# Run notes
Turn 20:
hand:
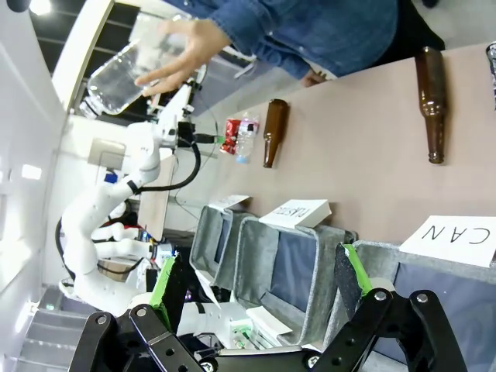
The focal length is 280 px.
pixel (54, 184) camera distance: 15.2 feet
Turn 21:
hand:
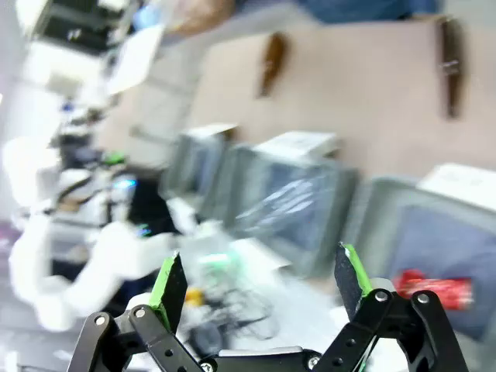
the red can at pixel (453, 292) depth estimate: 1.0 feet
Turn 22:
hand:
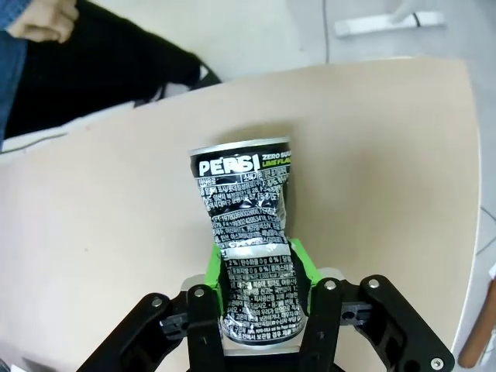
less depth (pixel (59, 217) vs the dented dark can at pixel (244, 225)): the dented dark can at pixel (244, 225)
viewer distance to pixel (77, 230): 0.7 feet
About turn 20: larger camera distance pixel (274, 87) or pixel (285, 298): pixel (274, 87)
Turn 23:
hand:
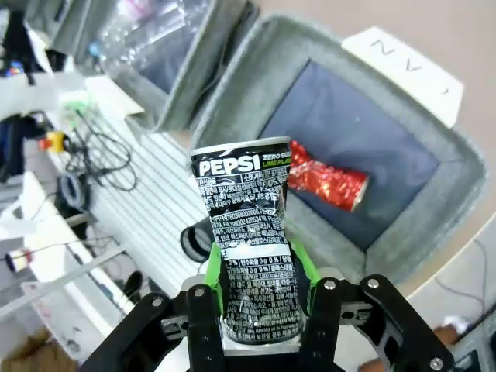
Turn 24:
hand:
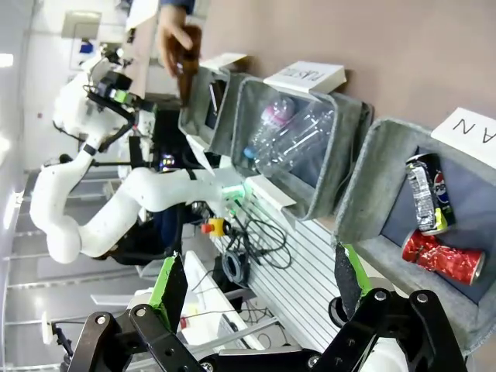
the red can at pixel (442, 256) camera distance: 1.1 feet
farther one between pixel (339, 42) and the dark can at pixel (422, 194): pixel (339, 42)
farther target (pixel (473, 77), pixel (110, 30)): pixel (110, 30)
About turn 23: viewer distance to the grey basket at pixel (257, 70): 1.1 feet
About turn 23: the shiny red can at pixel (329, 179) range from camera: 1.0 feet
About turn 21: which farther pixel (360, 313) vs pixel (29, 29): pixel (29, 29)
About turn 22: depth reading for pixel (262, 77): 0.5 feet
